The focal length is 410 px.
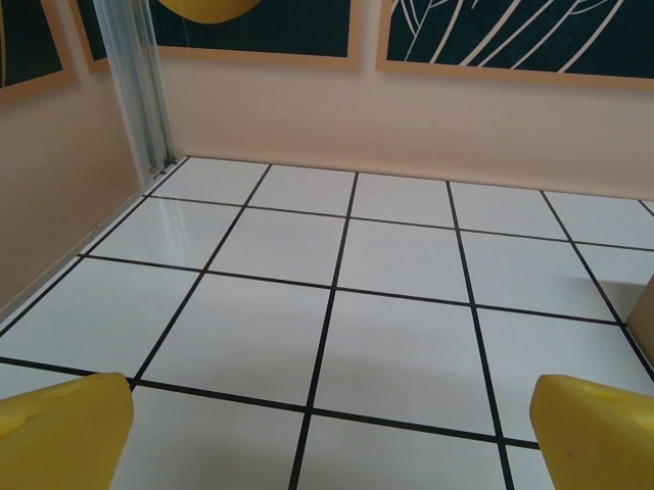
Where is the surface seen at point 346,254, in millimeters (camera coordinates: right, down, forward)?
(18, 6, 329)

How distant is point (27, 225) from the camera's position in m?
0.33

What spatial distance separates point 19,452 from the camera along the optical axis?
0.06 meters

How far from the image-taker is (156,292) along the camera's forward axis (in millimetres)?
286

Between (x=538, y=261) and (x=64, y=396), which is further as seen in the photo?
(x=538, y=261)

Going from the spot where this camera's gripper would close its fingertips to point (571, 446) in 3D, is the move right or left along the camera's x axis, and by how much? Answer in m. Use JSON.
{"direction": "right", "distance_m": 0.048}

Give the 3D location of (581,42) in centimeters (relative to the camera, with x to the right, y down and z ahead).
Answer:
(24.9, -19.9, 38.8)

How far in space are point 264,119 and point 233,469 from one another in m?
0.39

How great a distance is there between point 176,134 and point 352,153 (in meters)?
0.22

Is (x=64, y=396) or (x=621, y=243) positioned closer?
(x=64, y=396)

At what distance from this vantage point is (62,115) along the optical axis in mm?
368

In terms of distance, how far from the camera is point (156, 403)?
0.21 meters

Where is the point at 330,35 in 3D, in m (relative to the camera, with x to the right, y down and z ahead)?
(0.006, -0.221, 0.419)

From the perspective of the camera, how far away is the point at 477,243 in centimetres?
34.9

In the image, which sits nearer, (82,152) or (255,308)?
(255,308)

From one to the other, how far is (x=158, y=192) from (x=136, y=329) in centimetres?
18.9

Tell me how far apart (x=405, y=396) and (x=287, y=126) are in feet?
1.16

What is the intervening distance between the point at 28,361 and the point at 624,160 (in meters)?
0.57

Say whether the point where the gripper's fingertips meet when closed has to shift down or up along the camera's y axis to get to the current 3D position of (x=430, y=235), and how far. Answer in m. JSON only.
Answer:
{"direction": "up", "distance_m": 0.045}

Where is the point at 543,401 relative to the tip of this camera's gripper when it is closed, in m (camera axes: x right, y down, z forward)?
(0.048, 0.001, -0.003)

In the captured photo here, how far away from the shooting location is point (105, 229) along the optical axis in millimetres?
351

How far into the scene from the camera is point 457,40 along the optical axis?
0.40 meters

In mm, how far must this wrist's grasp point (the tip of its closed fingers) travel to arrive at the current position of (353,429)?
129

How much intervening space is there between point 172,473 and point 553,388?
173 millimetres

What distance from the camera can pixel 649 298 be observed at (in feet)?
0.86

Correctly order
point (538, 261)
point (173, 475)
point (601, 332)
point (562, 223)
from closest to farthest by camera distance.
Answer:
point (173, 475)
point (601, 332)
point (538, 261)
point (562, 223)

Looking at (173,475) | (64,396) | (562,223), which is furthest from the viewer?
(562,223)
